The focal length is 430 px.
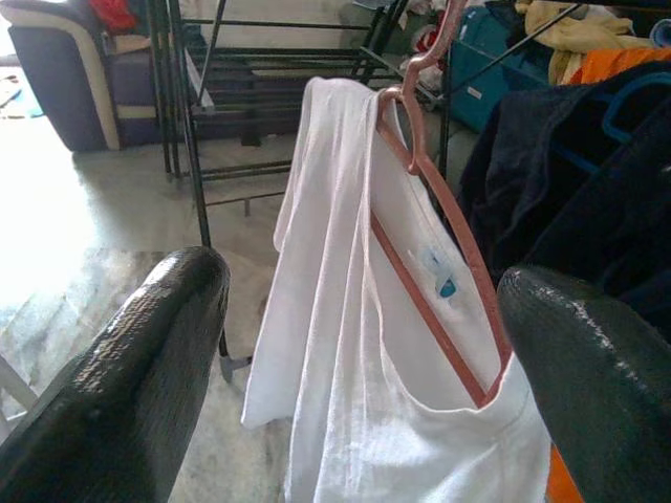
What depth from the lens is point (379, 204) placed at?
31.7 cm

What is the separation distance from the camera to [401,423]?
29.2 cm

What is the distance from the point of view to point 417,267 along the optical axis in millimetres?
288

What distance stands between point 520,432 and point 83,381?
0.740 ft

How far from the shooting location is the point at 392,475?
301 mm

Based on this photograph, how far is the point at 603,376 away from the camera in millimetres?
67

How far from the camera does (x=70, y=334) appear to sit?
920 millimetres

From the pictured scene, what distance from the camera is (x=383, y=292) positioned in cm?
31.1

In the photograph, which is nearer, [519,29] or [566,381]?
[566,381]

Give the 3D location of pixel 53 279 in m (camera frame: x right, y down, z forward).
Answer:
(-0.695, 0.072, 1.028)

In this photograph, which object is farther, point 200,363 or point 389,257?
point 389,257

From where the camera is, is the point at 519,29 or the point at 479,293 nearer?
the point at 479,293

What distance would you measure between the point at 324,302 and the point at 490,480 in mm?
197

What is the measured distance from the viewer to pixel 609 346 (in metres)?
0.069

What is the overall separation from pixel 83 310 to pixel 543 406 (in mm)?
1092

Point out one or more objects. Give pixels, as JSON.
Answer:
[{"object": "pink hanger", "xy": [460, 220]}]

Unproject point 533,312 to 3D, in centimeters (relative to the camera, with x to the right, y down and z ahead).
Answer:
(3.9, 1.3, 8.7)
